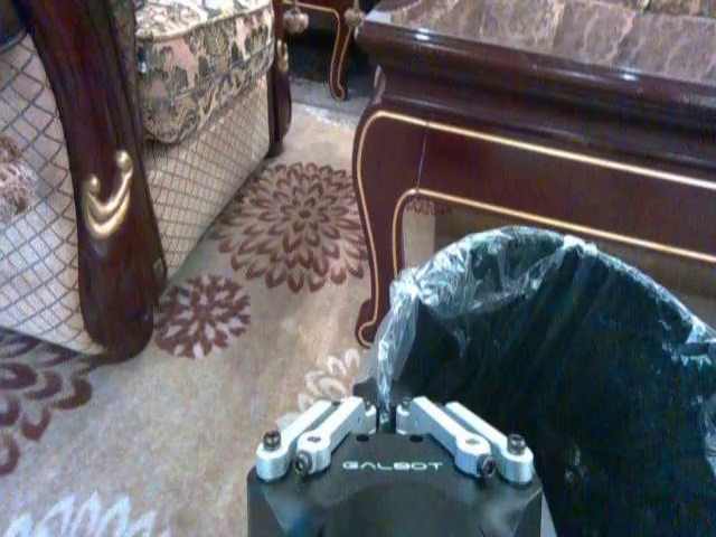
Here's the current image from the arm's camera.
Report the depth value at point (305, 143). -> 146.8 cm
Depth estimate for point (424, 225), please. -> 119.4 cm
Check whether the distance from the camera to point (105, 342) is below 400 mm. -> No
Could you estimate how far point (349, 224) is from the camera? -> 114.4 cm
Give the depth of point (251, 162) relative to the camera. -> 114.6 cm
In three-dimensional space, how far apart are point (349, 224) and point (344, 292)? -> 25.1 cm
